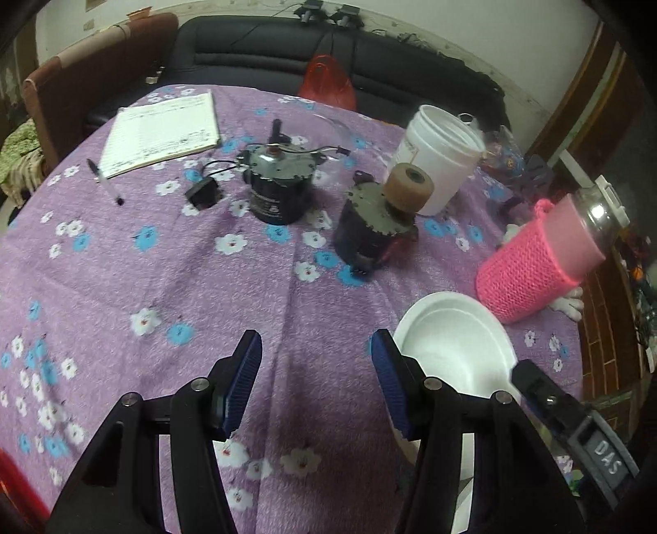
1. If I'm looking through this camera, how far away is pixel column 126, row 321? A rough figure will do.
Around 0.15 m.
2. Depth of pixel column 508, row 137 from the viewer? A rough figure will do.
Around 0.69 m.
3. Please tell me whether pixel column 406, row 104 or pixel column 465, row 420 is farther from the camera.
Pixel column 406, row 104.
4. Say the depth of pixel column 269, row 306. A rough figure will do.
Around 0.18 m.
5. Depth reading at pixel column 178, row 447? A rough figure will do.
Around 0.05 m.
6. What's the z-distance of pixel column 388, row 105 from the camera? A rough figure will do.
Around 0.94 m.
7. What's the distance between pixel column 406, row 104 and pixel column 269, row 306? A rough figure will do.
Around 1.19 m.
